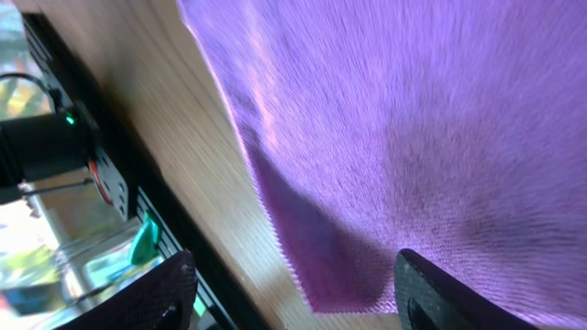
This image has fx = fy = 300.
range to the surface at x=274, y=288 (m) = 0.209
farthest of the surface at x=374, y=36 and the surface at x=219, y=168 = surface at x=219, y=168
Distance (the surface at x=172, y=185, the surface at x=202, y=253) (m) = 0.066
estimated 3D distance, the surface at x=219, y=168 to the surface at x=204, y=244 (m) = 0.089
